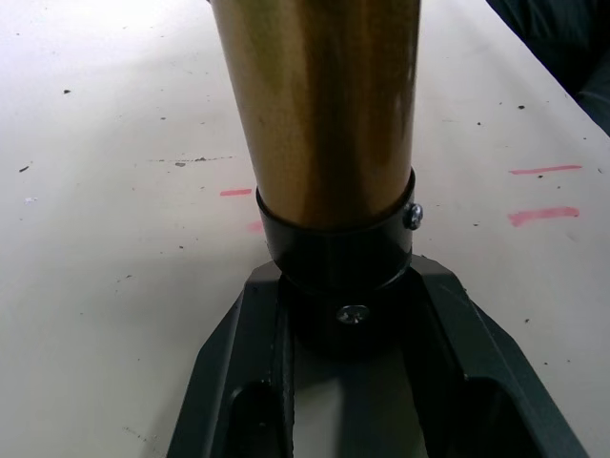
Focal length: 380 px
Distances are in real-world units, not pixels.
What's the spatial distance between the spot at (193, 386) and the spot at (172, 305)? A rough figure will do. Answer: Around 4 centimetres
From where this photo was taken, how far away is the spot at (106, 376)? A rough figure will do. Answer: Around 9 centimetres
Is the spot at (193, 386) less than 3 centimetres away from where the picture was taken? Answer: No
